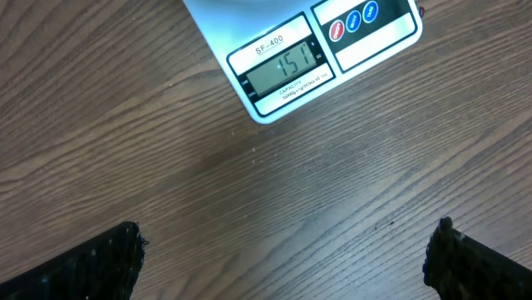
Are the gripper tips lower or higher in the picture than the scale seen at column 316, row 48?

Lower.

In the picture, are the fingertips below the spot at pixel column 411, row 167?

Yes.

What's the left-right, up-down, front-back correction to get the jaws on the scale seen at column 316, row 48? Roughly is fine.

2 centimetres to the right, 3 centimetres up and 17 centimetres forward.

